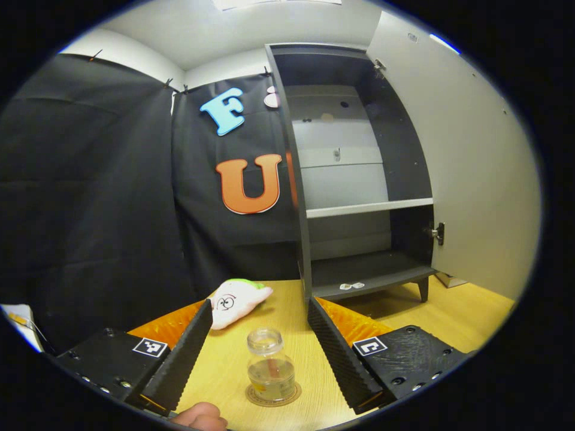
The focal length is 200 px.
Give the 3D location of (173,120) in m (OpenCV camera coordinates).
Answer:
(-0.597, -0.601, 0.785)

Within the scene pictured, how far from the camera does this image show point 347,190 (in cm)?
61.4

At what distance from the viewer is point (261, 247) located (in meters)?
0.796

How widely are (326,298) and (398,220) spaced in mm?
384

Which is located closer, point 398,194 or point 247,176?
point 398,194

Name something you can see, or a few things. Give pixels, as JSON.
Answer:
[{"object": "round cork coaster", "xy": [274, 403]}, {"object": "small clear glass bottle", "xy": [271, 365]}]

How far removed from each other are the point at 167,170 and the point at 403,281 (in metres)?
0.993

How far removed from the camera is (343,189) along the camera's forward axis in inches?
24.21

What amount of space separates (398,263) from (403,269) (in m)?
0.049

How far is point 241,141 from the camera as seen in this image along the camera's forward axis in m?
0.807

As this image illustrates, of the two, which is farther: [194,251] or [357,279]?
[194,251]

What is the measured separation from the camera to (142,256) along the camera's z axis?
1.967 feet

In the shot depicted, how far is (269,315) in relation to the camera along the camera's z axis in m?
0.513

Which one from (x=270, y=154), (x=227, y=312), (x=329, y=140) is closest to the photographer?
(x=227, y=312)

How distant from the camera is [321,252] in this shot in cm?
62.1

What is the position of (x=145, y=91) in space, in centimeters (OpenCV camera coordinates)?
(-68.2, -72.9, 55.9)

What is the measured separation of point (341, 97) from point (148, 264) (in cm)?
111.3

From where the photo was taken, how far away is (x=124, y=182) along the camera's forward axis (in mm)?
549
